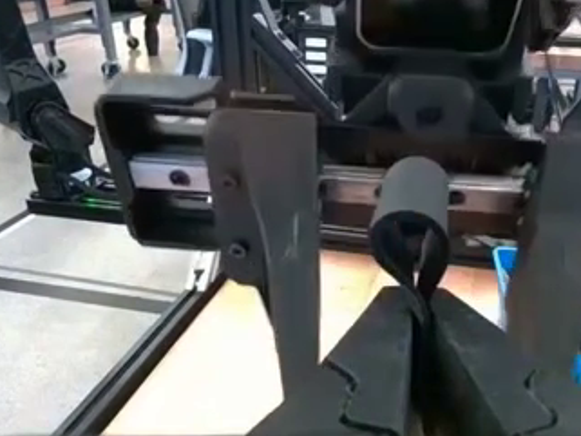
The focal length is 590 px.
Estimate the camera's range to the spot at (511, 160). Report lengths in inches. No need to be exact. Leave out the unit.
6
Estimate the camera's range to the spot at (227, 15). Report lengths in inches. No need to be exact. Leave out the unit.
22
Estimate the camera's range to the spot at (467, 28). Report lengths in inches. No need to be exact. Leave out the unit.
6
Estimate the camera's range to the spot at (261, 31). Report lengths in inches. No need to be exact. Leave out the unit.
22
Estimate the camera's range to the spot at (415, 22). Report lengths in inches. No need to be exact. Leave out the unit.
6
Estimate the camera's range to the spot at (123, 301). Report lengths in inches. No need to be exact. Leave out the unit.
83
